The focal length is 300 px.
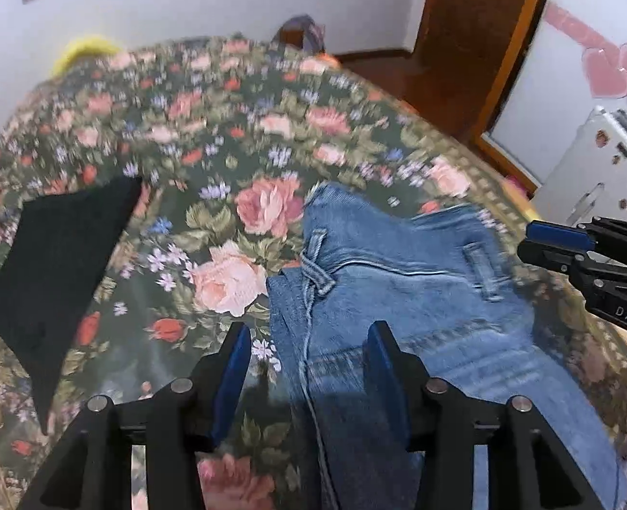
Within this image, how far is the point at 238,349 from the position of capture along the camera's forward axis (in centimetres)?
9.9

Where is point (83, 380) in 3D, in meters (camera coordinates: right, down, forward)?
(-0.156, 0.085, 0.143)

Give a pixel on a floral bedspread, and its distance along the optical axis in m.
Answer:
(221, 146), 0.299 m

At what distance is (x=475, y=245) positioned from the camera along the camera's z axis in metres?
0.213

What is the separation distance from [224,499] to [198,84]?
1.670ft

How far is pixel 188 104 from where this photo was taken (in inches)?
14.69

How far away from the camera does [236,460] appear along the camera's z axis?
0.137 meters

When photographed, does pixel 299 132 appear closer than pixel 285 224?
No

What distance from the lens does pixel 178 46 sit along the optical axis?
438mm

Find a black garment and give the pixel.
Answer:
(52, 272)

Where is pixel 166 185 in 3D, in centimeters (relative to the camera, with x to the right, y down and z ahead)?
(-13.1, -6.2, 23.8)

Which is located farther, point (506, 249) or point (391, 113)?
point (391, 113)

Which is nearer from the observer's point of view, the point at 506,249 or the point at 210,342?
the point at 210,342

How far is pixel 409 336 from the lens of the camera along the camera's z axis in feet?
0.477

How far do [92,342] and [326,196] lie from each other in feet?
0.639

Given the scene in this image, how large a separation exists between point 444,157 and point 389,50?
209.3cm

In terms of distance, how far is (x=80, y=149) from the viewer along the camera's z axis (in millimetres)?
322

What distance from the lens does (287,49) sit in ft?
1.446

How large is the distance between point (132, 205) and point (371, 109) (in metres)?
0.314
